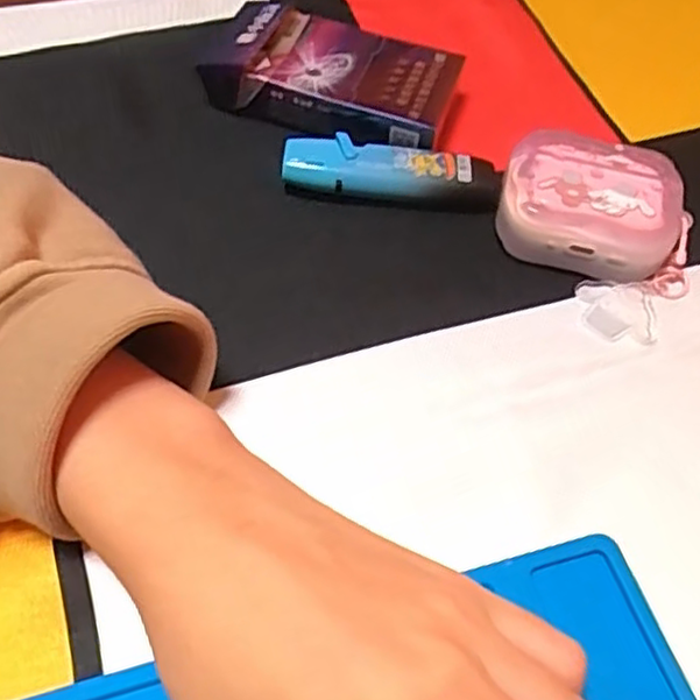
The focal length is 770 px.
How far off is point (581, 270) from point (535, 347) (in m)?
0.04

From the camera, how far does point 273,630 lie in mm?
172

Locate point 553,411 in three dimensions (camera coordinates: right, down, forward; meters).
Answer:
(0.068, 0.021, 0.260)

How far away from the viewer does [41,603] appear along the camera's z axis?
0.693 ft

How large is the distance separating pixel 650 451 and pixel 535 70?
0.21m

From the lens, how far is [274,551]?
0.19 m

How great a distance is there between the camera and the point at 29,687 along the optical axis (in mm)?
197

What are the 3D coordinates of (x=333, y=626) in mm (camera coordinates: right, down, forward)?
(-4, 61, 170)

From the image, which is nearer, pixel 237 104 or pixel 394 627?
pixel 394 627

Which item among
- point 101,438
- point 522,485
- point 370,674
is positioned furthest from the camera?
point 522,485

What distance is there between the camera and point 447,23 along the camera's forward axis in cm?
38.7

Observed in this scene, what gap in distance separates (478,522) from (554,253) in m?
0.11

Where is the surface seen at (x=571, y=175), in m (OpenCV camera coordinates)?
(0.082, -0.064, 0.289)

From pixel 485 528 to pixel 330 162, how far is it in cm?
15.4

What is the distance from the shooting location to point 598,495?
0.792 ft

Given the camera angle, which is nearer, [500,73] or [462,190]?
[462,190]

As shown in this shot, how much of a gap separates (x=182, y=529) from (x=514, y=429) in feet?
0.39

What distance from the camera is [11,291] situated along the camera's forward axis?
200 mm

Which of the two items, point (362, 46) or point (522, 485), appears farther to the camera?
point (362, 46)

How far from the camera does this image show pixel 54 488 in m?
0.19

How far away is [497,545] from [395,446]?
0.04 m

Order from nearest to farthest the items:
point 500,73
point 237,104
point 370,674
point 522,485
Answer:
point 370,674
point 522,485
point 237,104
point 500,73

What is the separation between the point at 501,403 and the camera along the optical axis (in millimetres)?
260
